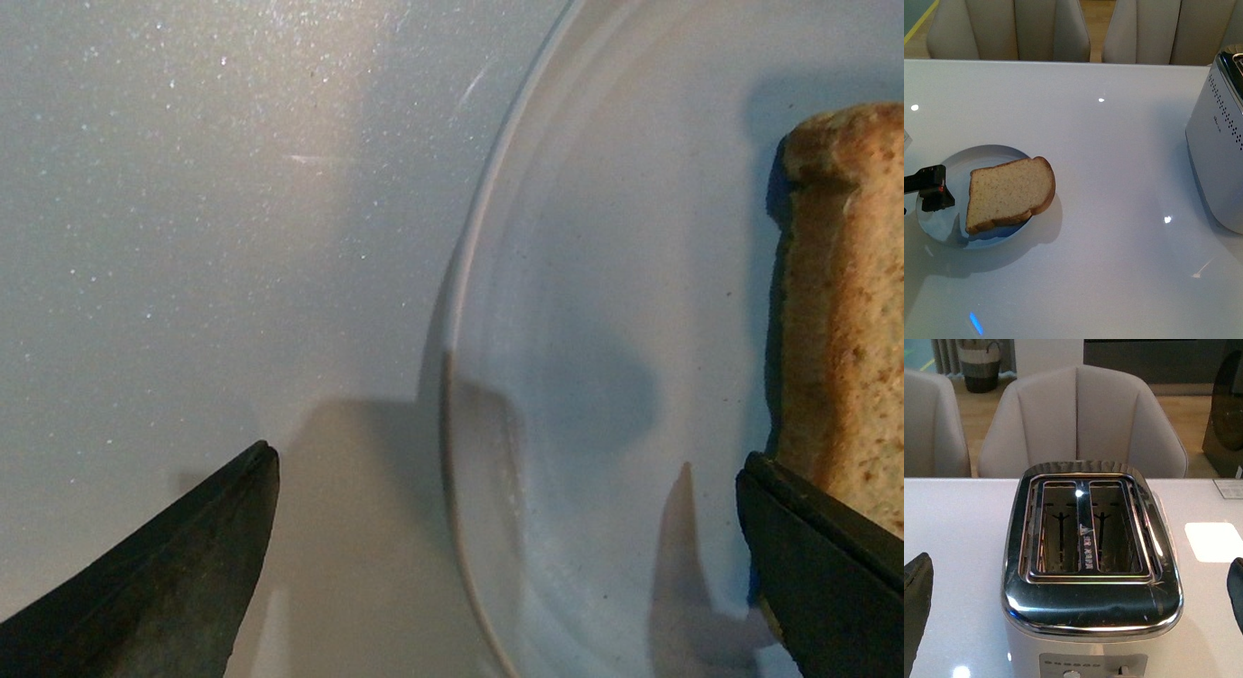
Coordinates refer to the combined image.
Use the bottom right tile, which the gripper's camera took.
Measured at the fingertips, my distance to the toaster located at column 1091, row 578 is 20.3 centimeters.
